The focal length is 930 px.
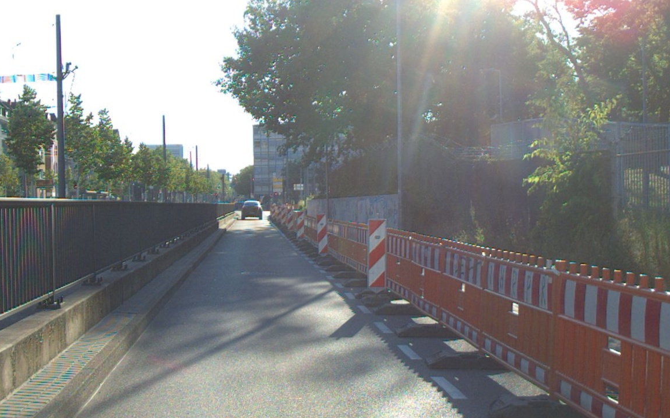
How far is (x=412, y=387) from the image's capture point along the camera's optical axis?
804cm

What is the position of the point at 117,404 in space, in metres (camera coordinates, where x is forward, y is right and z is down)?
(7.13, -1.67, 1.45)

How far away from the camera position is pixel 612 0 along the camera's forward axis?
36403mm

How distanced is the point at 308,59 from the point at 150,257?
112 ft

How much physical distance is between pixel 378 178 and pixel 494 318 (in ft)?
127

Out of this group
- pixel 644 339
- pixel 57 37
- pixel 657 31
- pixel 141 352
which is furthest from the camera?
pixel 57 37

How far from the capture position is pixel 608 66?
129ft

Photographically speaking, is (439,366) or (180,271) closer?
(439,366)

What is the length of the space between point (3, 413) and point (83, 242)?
4644 mm

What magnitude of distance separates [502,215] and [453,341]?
13.6 m

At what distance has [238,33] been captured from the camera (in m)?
63.0

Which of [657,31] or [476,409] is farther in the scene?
[657,31]

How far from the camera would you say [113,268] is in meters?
12.6

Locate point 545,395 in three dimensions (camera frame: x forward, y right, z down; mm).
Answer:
(7269, 1598, 1361)

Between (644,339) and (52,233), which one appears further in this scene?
(52,233)

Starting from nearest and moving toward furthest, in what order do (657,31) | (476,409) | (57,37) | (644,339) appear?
(644,339) → (476,409) → (657,31) → (57,37)

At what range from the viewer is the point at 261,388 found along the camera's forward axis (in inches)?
313

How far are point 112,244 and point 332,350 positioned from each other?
4158 millimetres

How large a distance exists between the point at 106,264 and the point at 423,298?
427cm

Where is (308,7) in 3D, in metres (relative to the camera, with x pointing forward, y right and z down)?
(51.49, -1.44, -10.59)

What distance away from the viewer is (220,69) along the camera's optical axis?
6538cm

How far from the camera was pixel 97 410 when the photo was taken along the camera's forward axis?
22.9 feet

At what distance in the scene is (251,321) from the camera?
41.1 ft
